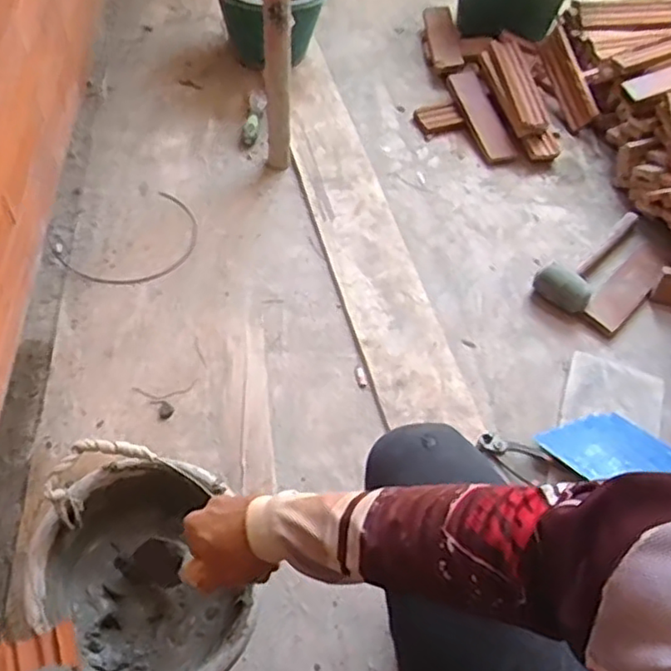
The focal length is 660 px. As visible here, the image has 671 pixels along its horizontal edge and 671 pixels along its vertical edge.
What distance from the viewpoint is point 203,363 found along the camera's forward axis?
1.03 m

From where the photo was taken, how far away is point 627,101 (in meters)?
1.33

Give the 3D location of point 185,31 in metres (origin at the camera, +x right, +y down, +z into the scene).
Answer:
(-0.340, -0.683, 1.497)

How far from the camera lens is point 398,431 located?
687mm

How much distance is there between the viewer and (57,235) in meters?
1.13

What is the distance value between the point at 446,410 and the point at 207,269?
0.47 metres

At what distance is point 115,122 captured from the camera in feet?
4.39

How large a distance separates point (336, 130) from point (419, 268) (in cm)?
36.9

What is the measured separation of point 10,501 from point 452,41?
1.29m

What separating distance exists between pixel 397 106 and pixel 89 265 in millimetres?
749

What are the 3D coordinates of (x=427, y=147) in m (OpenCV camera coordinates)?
(0.188, -0.386, 1.396)

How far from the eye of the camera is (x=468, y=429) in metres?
1.02

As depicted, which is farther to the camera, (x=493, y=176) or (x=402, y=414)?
(x=493, y=176)

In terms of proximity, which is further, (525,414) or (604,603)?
(525,414)

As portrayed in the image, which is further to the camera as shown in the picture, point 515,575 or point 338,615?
point 338,615

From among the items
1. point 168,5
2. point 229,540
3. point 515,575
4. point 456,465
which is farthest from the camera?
point 168,5

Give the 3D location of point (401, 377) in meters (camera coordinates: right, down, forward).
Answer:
(0.102, 0.067, 1.046)

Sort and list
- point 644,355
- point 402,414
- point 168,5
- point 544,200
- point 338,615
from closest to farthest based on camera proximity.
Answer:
point 338,615 < point 402,414 < point 644,355 < point 544,200 < point 168,5

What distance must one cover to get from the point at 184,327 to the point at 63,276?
0.23m

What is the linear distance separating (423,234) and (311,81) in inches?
18.48

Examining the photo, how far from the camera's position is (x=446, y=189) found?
1322 mm

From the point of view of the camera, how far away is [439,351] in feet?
3.56

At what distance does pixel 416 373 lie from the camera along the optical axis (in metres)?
1.05
